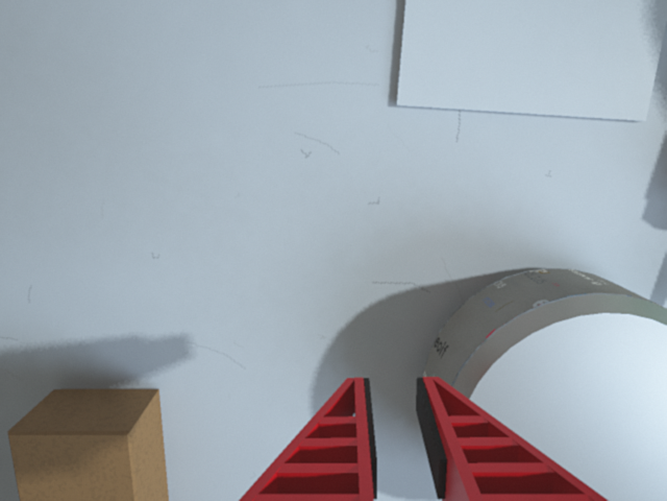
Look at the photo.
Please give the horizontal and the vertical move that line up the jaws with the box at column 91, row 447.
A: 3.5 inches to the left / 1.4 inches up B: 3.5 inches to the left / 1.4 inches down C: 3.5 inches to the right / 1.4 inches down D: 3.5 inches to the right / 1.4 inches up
B

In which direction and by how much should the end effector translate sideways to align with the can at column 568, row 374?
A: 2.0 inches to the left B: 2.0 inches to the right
B

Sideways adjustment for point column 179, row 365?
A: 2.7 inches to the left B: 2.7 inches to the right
A

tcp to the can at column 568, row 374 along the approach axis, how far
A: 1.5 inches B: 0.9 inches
B

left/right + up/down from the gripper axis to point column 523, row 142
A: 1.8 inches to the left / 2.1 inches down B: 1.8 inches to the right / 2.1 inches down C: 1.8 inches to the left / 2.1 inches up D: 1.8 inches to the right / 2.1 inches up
D

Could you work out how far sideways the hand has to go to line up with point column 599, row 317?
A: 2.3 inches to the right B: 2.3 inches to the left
A

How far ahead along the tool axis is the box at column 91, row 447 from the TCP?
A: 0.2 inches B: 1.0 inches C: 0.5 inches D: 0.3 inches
B

